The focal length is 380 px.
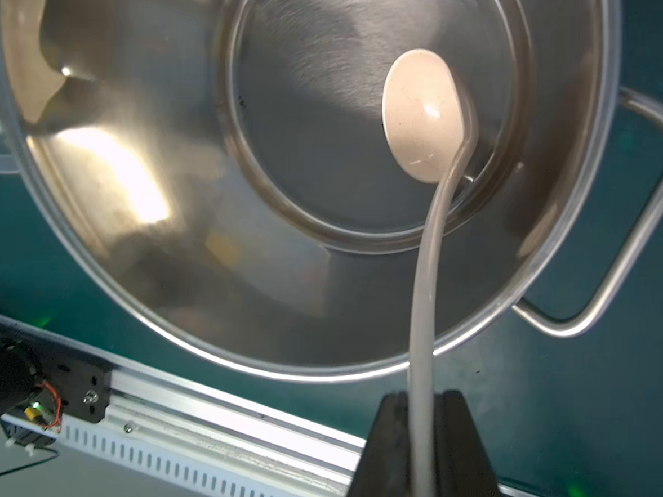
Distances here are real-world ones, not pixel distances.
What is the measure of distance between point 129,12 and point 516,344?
1.209 ft

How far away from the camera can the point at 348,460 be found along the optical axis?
42.0cm

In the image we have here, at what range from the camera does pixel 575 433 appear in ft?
1.109

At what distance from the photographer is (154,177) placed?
0.886 feet

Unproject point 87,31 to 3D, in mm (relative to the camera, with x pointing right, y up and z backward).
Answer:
(-127, 109, -223)

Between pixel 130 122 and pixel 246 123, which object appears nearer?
pixel 130 122

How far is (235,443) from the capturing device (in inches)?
17.95

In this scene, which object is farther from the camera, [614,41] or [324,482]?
[324,482]

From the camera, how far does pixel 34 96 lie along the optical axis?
20.3 cm

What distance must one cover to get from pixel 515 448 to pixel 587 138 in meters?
0.335

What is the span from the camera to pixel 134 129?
0.262m

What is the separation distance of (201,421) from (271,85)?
0.337 metres

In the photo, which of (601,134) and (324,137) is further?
(324,137)

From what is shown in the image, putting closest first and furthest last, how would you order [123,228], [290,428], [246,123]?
[123,228] → [246,123] → [290,428]

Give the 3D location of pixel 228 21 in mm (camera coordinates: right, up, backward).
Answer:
(-80, 173, -314)

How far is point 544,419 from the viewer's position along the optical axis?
343mm

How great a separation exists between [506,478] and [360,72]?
388mm

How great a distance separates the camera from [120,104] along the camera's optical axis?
0.823 ft

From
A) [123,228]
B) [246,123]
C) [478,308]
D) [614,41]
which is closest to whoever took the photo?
[614,41]

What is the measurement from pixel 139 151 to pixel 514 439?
387mm

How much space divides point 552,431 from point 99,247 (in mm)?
384

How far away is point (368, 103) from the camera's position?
30.9 centimetres

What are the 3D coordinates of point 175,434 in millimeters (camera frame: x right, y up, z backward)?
(-158, -181, -475)
